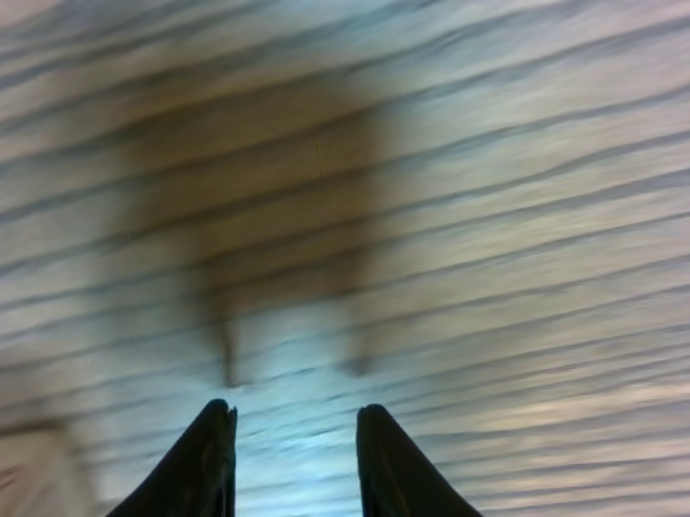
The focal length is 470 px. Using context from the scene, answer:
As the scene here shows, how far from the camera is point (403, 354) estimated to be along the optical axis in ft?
0.355

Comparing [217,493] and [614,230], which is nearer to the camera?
[217,493]

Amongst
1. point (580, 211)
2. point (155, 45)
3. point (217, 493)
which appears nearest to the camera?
point (217, 493)

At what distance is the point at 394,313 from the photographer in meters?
0.105

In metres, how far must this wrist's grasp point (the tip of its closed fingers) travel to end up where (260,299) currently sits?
0.028

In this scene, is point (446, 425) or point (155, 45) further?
point (446, 425)

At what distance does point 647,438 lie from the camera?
12.5cm

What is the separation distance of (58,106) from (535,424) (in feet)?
0.418

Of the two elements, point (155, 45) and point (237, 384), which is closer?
point (155, 45)

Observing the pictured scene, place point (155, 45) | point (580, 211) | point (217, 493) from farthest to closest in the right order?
1. point (580, 211)
2. point (155, 45)
3. point (217, 493)

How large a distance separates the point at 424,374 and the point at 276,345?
3.5cm

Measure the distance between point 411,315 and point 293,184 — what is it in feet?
0.128

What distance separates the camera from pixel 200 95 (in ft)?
0.279

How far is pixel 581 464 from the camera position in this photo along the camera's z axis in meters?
0.125

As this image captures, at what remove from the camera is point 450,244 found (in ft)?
0.331

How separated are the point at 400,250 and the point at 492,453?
0.199 ft

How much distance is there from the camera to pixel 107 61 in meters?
0.081

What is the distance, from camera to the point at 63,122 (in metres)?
0.083

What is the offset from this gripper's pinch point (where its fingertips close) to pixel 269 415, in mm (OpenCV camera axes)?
(-11, 3, 15)

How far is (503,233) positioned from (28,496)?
12.0cm

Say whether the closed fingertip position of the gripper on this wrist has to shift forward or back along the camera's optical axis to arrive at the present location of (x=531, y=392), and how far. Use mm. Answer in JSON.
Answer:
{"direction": "forward", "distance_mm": 21}

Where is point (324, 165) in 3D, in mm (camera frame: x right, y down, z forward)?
(-4, -18, 92)

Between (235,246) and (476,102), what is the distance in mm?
56

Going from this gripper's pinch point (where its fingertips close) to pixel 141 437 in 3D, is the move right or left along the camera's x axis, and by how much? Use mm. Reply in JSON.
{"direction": "left", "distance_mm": 41}

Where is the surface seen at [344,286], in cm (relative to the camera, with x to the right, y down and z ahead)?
(0.0, 0.6, 10.1)

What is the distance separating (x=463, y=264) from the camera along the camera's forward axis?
10.3 centimetres

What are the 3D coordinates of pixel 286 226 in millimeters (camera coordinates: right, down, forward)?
(-12, -7, 95)
